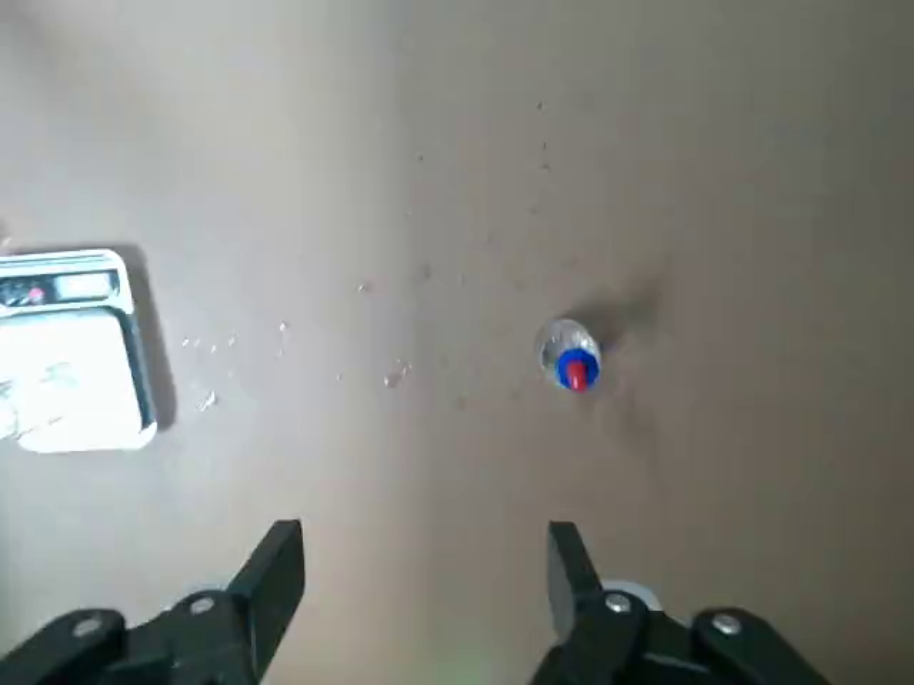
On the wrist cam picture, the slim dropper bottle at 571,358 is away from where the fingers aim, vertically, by 0.008 m up.
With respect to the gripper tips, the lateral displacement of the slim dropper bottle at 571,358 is 0.100 m to the right.
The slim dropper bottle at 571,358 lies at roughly 0.456 m from the camera.
